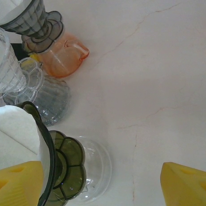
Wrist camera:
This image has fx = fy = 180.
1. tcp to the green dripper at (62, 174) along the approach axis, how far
approximately 3.3 inches
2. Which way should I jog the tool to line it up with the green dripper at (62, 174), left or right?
left
